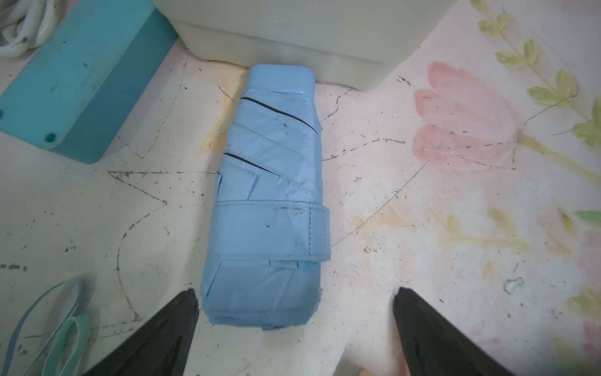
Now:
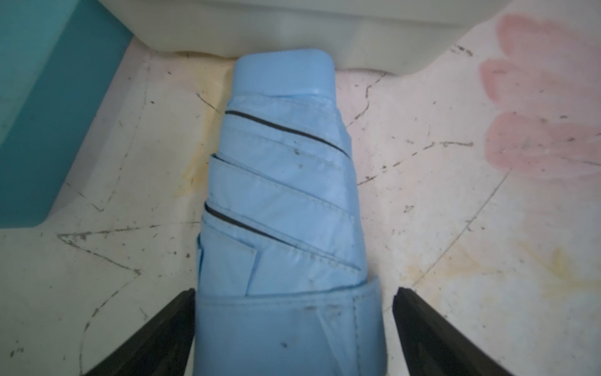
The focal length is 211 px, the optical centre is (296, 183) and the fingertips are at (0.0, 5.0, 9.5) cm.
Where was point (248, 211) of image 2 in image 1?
[252, 155]
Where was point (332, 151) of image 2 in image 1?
[307, 128]
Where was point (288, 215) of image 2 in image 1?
[276, 159]
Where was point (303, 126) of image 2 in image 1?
[291, 111]
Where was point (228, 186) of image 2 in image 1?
[240, 140]
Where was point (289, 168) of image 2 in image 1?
[279, 134]
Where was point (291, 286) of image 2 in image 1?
[274, 196]
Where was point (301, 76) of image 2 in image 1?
[292, 81]
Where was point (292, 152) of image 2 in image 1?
[282, 125]
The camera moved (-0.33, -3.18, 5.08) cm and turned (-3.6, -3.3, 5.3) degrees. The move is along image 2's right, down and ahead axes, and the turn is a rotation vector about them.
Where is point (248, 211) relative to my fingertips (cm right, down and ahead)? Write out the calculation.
In image 1: (252, 155)
Lens distortion: small
With the camera's turn undone = (252, 155) rotated by (3.6, 3.3, -5.3) degrees = (261, 145)
Shift in y = 145 − 211 = -66 px
Pixels from centre = 145 − 183 = -38 px
Depth = (focal length × move down − pixels from centre × move ahead) / shift = (211 × (-3.18) − (-38) × 5.08) / (-66) = (-670.98 − (-193.04)) / (-66) = -477.94 / (-66) = 7.2 cm
Right of the camera = (x − centre x) × depth / focal length = (248 − 296) × 7.2 / 211 = -1.6 cm
Down from the camera = (y − centre y) × depth / focal length = (211 − 183) × 7.2 / 211 = 1.0 cm
From the fingertips = (right, down, depth) − fingertips = (-1.6, 1.0, 7.2) − (0.0, 5.0, 9.5) = (-1.6, -4.0, -2.3) cm
Between the fingers? no
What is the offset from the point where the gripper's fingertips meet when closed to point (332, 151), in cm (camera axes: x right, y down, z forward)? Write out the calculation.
In image 1: (307, 128)
Lens distortion: small, but non-square pixels can throw off triangulation
Estimated depth ≈ 8.6 cm
Right of the camera = (x − centre x) × depth / focal length = (332 − 296) × 8.6 / 211 = 1.5 cm
Down from the camera = (y − centre y) × depth / focal length = (151 − 183) × 8.6 / 211 = -1.3 cm
From the fingertips = (right, down, depth) − fingertips = (1.5, -1.3, 8.6) − (0.0, 5.0, 9.5) = (1.5, -6.3, -0.9) cm
Between the fingers? no
